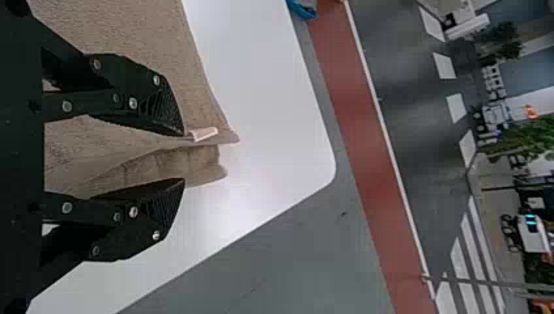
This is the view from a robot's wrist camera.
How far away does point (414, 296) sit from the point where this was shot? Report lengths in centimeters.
267.9 cm
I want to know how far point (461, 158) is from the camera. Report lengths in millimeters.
5427 mm
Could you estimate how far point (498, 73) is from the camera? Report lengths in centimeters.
1086.0 cm
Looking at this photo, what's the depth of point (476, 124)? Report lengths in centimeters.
773.7 cm
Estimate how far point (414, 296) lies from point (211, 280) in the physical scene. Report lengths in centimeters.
228.4 cm
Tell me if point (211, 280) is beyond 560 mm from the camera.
yes
